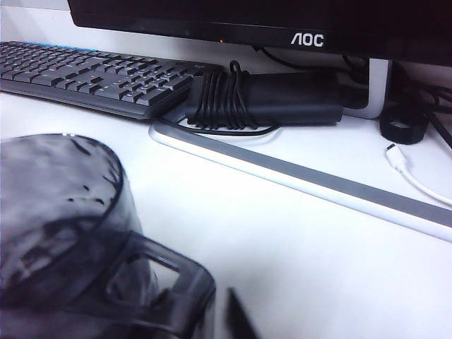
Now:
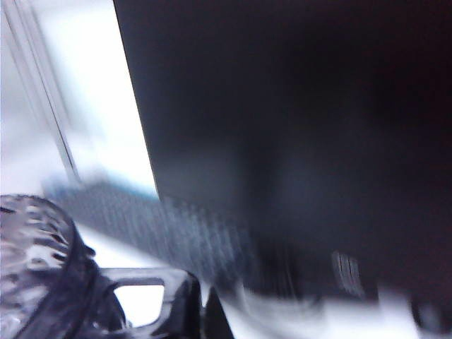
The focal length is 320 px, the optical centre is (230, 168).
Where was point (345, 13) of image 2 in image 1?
out of view
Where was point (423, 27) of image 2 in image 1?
out of view
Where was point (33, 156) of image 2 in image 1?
out of view
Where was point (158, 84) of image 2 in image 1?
out of view
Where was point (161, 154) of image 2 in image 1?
out of view
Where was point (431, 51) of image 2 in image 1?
out of view
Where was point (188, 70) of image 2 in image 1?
out of view
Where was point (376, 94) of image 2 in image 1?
out of view
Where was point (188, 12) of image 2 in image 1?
out of view
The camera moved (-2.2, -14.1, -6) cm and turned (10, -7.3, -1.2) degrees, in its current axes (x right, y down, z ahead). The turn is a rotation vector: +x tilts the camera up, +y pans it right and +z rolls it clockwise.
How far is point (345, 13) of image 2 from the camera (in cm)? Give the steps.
In image 1: out of view, so can't triangulate
Depth by eye ≈ 20.5 cm
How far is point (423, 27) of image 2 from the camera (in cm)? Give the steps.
In image 1: out of view, so can't triangulate
Depth by eye ≈ 18.2 cm
